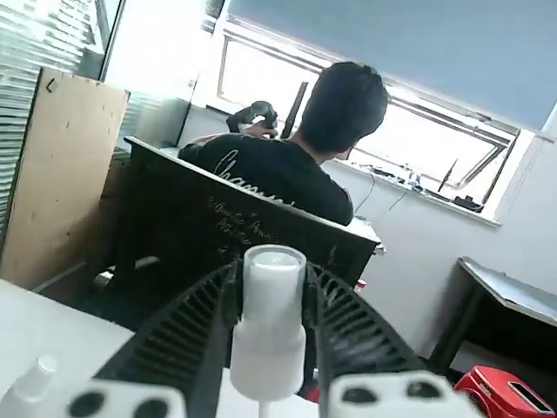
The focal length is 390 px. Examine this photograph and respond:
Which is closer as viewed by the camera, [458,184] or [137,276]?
[137,276]

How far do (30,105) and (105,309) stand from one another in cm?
61.6

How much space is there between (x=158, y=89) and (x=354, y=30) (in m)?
0.91

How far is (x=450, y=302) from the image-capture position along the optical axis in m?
2.07

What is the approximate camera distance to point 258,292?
4.99 inches

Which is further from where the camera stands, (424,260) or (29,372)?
(424,260)

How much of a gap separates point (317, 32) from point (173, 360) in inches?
75.79

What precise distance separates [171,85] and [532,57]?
5.299 feet

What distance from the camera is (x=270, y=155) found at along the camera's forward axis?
33.87 inches

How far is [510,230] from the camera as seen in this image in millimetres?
1983

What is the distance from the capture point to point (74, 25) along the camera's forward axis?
3.544 ft

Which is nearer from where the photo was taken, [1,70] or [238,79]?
[1,70]

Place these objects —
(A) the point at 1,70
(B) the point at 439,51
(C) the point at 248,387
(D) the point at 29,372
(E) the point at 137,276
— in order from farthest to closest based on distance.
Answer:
(B) the point at 439,51 > (A) the point at 1,70 > (E) the point at 137,276 > (D) the point at 29,372 > (C) the point at 248,387

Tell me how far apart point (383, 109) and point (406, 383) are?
857 millimetres

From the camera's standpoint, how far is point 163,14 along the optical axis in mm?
1434

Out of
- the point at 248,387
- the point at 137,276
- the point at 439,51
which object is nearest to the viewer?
the point at 248,387

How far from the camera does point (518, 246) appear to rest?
6.544 ft

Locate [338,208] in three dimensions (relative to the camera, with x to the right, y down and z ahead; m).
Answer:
(0.118, -0.002, 0.884)

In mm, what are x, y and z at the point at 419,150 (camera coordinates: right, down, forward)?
(678, -303, 2017)

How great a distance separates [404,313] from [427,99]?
1.10m

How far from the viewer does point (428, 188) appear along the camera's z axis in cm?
202.5

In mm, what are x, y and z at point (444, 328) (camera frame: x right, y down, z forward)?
(835, 633, 2090)

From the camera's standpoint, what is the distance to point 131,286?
2.518 feet
